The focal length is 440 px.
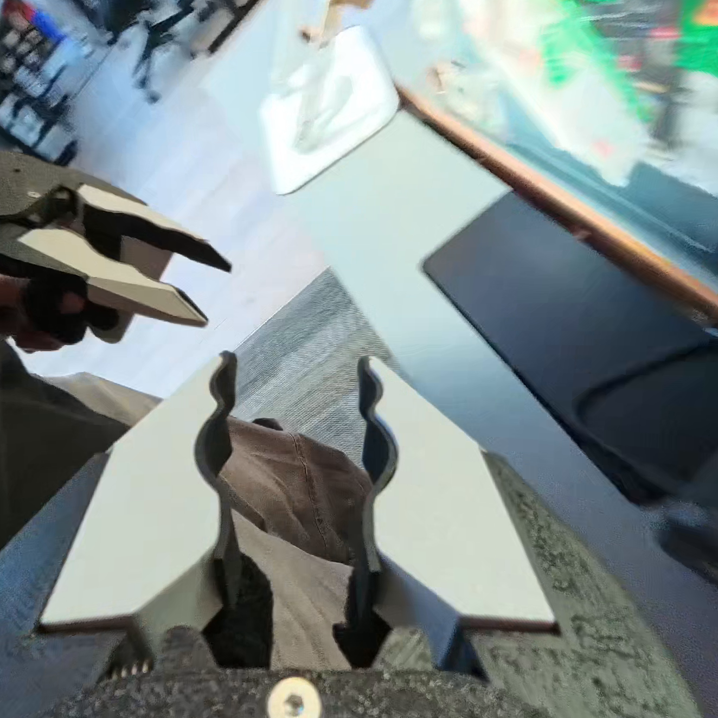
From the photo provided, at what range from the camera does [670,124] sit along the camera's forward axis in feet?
0.862

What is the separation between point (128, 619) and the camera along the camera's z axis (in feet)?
0.178

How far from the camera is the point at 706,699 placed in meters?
0.221

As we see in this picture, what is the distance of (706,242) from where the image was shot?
29.5 cm

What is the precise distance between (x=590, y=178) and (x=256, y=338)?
136.3cm

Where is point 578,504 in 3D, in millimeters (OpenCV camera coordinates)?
(132, 93, 283)

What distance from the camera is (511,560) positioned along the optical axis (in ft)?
0.234

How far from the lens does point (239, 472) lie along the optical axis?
12.53 inches

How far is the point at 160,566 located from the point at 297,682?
0.029 meters

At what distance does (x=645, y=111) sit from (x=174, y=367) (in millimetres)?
1764

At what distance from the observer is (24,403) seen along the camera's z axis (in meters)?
0.208

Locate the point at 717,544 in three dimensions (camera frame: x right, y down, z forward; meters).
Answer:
(0.148, 0.081, 0.199)

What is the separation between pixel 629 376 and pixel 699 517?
116 millimetres

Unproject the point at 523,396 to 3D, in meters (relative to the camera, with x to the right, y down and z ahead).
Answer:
(0.112, 0.031, 0.329)

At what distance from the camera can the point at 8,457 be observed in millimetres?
187

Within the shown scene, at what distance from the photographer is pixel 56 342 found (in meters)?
0.273

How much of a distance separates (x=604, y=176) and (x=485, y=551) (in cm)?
33.5

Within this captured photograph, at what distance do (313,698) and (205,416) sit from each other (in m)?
0.066
